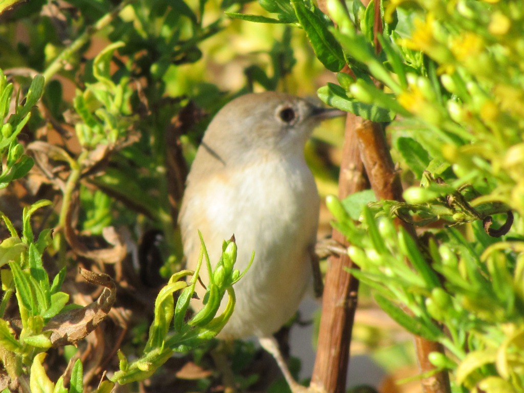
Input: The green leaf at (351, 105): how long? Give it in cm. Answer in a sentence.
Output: The longest measurement of the green leaf at (351, 105) is around 2.2 centimeters.
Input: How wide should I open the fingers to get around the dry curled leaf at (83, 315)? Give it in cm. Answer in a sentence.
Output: The span of the dry curled leaf at (83, 315) from edge to edge is 0.8 centimeters.
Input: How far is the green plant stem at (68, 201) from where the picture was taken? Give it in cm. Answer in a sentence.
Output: The green plant stem at (68, 201) is at a depth of 33.9 centimeters.
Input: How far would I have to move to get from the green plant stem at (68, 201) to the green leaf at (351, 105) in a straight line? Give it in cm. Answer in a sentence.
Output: The vector from the green plant stem at (68, 201) to the green leaf at (351, 105) has a length of 12.3 centimeters.
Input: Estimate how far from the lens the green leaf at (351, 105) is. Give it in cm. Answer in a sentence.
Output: The range from the camera to the green leaf at (351, 105) is 26.2 centimeters.
